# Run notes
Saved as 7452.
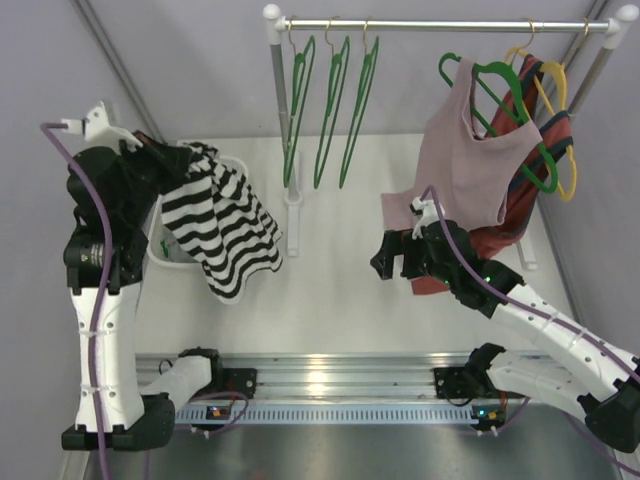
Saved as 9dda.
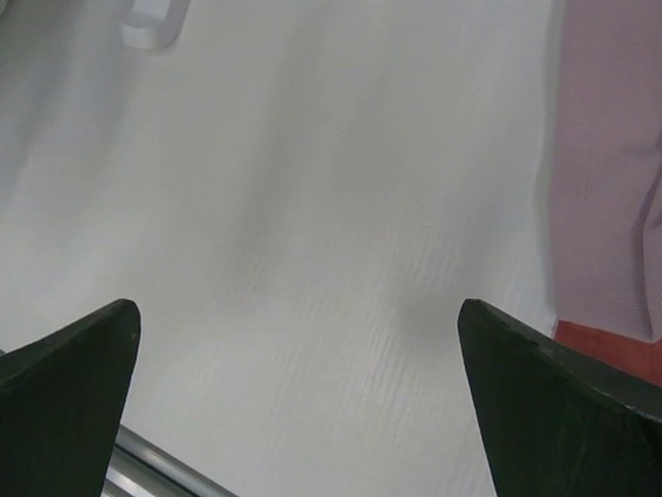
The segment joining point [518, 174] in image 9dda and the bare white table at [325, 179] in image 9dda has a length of 11 centimetres.
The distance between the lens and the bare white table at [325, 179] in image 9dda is 33 centimetres.
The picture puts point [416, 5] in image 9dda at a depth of 32 centimetres.
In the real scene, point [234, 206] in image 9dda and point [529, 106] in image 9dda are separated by 19 centimetres, point to point.
